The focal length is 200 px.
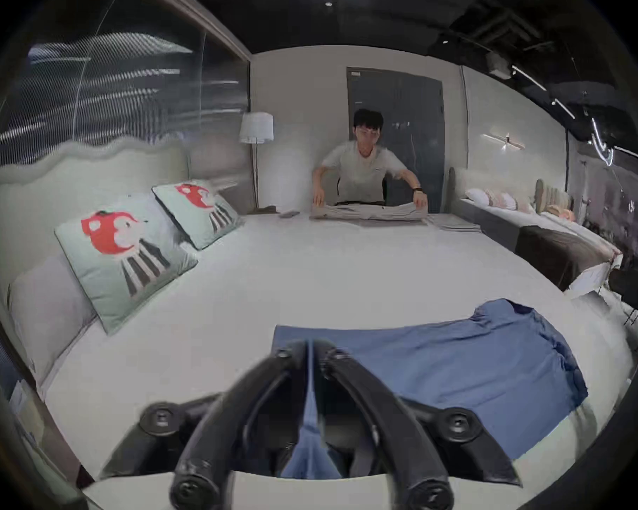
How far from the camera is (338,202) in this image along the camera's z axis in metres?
1.608

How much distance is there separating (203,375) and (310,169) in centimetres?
265.4

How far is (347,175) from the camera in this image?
1445 millimetres

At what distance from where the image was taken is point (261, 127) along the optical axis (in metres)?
1.733

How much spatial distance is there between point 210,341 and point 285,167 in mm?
2595

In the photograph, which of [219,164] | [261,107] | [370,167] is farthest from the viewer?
[261,107]

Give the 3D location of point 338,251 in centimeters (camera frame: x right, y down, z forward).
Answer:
(7.0, -1.4, 72.5)

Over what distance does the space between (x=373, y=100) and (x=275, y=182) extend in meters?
1.798

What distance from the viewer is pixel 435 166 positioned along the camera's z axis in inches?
95.48

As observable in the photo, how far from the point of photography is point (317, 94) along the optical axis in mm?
2121

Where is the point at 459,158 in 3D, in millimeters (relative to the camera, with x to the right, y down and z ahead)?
(2137, -1460, 2317)

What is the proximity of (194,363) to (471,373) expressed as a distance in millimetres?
497

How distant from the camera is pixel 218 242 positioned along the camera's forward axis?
852 mm

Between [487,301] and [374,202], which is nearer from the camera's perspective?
[487,301]

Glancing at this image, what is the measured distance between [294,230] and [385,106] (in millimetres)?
2465

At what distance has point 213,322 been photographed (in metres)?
0.390

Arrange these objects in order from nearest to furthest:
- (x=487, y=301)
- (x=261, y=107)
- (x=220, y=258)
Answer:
(x=487, y=301)
(x=220, y=258)
(x=261, y=107)

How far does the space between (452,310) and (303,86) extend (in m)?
2.988

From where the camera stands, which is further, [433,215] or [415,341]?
[433,215]

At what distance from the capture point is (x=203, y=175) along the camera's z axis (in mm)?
1507

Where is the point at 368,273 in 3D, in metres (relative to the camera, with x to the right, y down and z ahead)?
(0.146, 0.053, 0.572)

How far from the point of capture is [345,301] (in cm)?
45.9

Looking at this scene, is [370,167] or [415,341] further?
[370,167]
